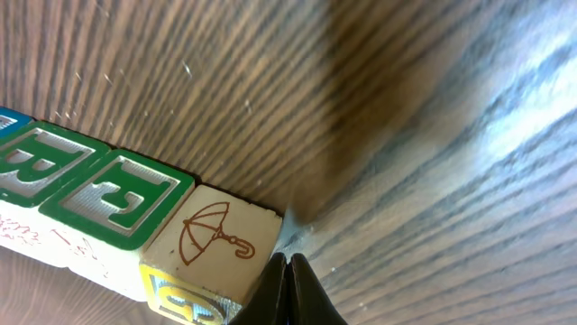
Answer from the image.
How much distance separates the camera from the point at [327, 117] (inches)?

Around 2.8 in.

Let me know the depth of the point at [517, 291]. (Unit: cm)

Around 8.9 cm.

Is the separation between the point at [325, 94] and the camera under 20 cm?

Yes.

